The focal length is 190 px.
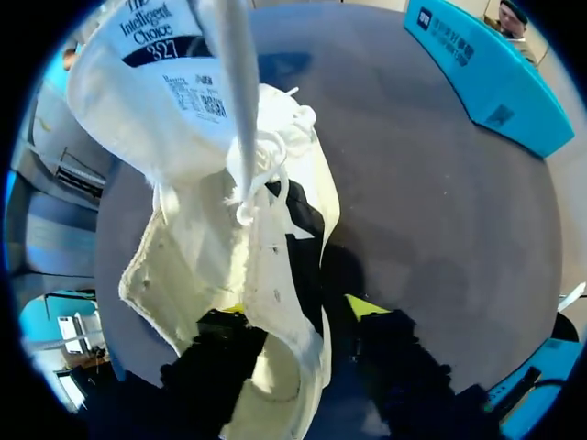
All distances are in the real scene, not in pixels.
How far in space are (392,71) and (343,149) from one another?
179mm

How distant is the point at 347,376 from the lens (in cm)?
13.7

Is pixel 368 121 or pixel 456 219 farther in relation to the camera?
pixel 368 121

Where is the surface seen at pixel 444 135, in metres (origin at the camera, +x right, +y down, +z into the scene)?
(0.166, -0.109, 0.170)

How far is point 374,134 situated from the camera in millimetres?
176

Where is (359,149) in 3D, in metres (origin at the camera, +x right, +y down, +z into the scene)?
(0.051, -0.074, 0.174)

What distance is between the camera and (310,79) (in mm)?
199

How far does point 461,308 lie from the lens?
13.6 centimetres

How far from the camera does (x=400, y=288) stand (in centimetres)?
14.9

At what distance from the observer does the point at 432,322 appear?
0.454ft

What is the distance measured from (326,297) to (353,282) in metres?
0.025

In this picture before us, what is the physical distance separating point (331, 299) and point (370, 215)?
0.079 meters

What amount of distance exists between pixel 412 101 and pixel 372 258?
0.205m

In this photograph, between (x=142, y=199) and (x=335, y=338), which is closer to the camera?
(x=335, y=338)

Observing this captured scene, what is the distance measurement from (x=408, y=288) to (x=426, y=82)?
288 mm

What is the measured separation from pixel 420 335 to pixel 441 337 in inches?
1.15

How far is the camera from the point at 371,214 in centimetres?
16.2

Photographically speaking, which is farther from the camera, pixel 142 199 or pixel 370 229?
pixel 142 199

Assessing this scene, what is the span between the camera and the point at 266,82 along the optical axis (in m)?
0.206

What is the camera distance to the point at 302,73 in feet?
0.666

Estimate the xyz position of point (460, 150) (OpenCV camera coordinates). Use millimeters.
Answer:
(187, -90, 165)
